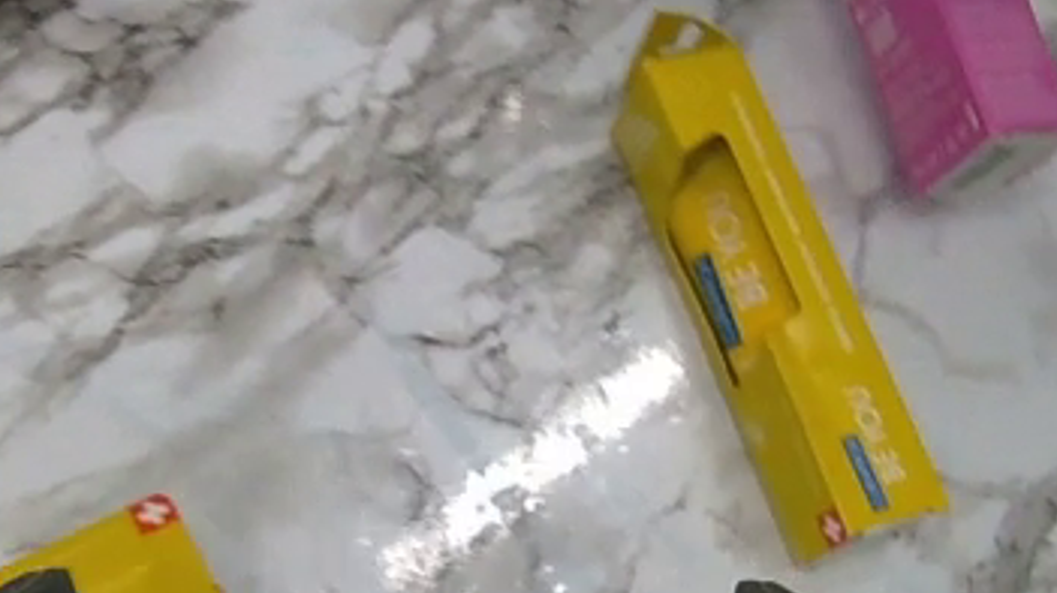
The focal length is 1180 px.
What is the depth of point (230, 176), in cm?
37.1
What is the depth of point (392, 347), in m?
0.359
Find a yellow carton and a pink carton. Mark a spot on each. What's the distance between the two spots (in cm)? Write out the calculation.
Yellow carton: at (802, 371), depth ≈ 33.3 cm
Pink carton: at (974, 100), depth ≈ 34.9 cm
Offset in the image plane ≈ 10.0 cm
Depth offset = 34.9 - 33.3 = 1.6 cm
Distance = sqrt(offset in the image plane^2 + depth offset^2) = sqrt(10.0^2 + 1.6^2) = 10.1 cm
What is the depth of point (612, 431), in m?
0.358
